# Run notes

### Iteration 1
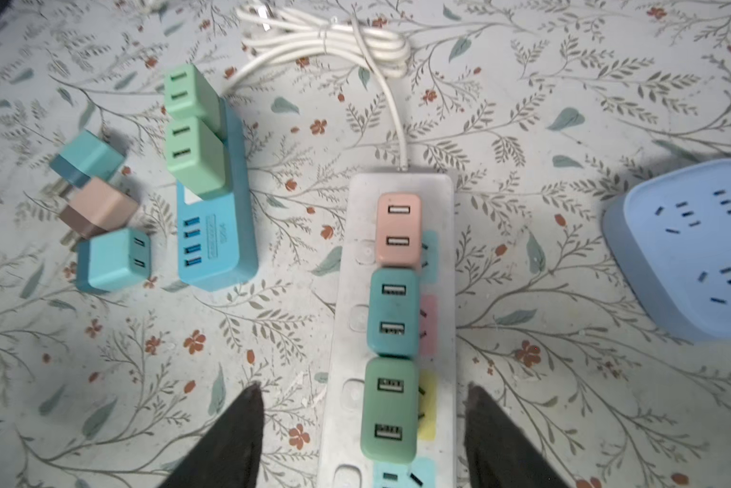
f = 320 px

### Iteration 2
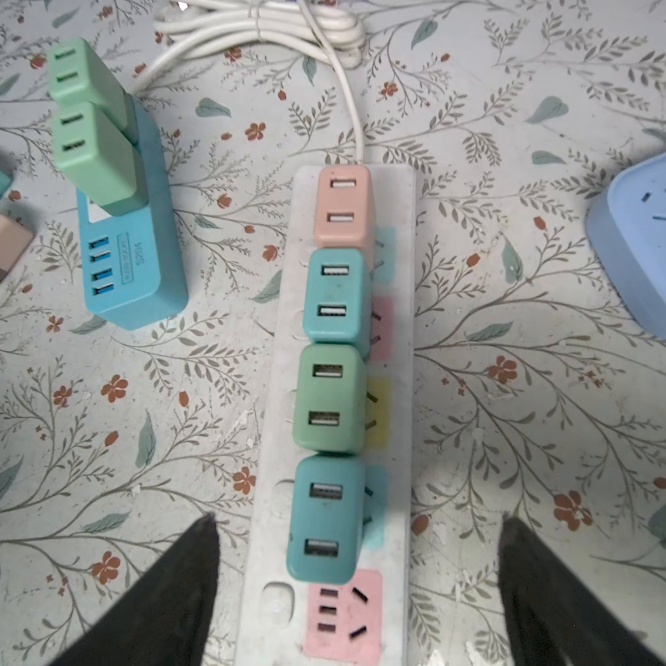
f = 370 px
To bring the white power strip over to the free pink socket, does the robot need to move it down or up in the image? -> Down.
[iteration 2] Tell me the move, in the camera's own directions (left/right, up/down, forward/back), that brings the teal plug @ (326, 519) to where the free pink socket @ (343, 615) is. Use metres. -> Right: 0.005m, down: 0.054m, forward: 0.029m.
